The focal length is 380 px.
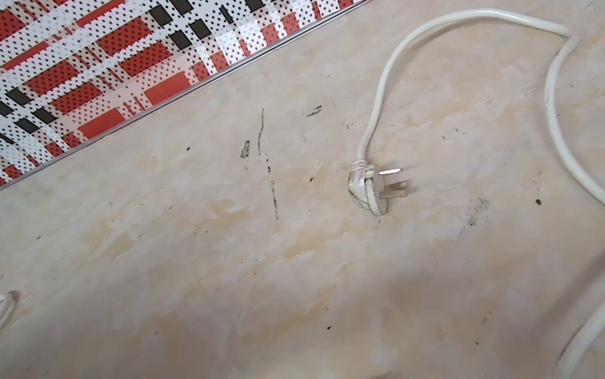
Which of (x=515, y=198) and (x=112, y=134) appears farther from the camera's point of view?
(x=112, y=134)

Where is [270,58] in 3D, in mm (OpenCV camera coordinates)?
(-33, -145, 479)

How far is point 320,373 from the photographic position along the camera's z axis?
8.77 inches

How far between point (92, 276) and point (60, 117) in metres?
0.319

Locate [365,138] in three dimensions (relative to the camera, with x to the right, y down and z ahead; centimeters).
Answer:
(5.4, -3.8, 31.1)

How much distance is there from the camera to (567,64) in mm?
258

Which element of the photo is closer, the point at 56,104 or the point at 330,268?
the point at 330,268

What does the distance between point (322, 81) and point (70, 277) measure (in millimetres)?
299

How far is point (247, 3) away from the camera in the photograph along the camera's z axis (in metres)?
0.519

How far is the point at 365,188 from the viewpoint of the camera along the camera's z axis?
25.1cm

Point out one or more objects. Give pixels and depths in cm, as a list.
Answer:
- wall plug (376, 194): 24.7 cm

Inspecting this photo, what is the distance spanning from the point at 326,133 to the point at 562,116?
18.9cm

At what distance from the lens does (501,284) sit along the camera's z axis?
196 millimetres

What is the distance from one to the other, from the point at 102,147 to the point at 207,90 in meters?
0.157

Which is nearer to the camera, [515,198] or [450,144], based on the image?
[515,198]

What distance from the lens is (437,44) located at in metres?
0.344

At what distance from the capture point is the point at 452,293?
0.208 meters

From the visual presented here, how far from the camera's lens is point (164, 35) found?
21.50 inches
